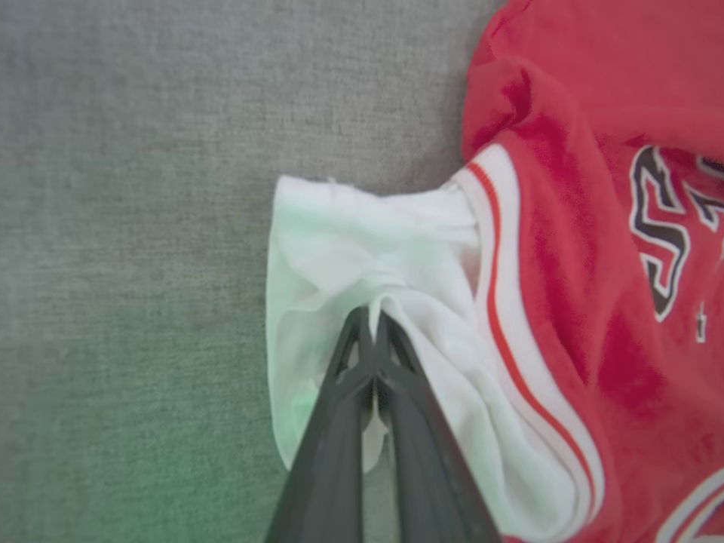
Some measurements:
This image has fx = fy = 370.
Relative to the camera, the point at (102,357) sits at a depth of 103 mm.
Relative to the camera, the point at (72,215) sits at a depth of 103 mm.
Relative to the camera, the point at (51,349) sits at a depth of 100 mm.
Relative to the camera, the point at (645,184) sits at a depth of 144 mm.
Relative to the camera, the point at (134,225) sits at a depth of 106 mm.
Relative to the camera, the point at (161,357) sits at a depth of 106 mm.
